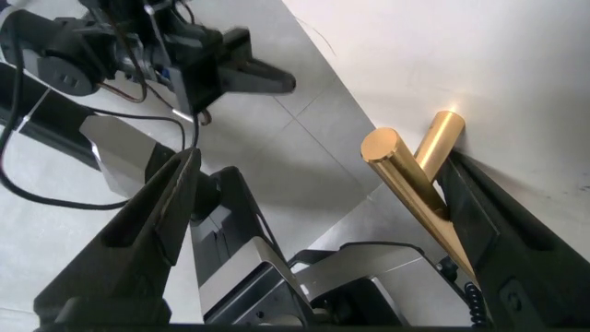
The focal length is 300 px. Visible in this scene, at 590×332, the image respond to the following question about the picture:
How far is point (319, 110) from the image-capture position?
680 mm

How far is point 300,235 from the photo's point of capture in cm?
92.8

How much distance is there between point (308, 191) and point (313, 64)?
36.7 centimetres

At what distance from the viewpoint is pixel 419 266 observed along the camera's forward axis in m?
0.518

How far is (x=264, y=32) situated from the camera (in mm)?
491

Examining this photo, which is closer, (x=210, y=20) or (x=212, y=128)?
(x=210, y=20)

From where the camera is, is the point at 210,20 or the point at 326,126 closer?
the point at 210,20

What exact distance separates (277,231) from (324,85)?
1.495 ft

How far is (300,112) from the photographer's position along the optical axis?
669 millimetres

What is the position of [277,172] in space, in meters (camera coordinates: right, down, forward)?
(-0.039, 0.019, 0.755)

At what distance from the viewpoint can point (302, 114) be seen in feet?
2.211

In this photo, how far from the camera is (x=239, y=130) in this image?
2.141 feet

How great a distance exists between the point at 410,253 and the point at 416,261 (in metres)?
0.017

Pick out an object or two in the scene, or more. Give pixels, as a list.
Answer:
- handle (416, 199)

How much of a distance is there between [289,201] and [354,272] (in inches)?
11.82

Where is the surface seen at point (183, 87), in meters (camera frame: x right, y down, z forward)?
(-0.104, -0.074, 0.284)

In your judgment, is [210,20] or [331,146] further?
[331,146]

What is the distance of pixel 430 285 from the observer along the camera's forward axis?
1.630ft
